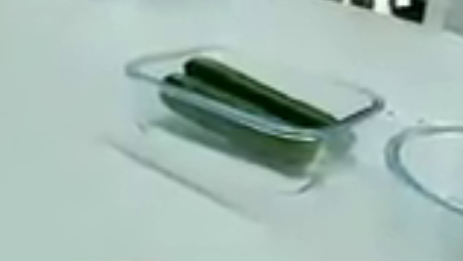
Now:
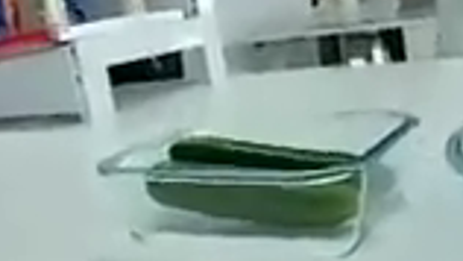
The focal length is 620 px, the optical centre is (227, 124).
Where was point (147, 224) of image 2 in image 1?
[152, 119]
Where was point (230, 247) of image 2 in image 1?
[210, 158]
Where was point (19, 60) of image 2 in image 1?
out of view
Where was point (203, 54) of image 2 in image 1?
out of view
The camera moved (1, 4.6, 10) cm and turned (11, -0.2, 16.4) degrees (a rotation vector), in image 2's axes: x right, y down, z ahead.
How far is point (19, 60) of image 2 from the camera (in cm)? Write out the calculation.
Match in image 1: out of view, so can't triangulate
Depth ≈ 113.4 cm
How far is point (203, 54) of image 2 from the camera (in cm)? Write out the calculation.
Match in image 1: out of view, so can't triangulate
Depth ≈ 132.6 cm
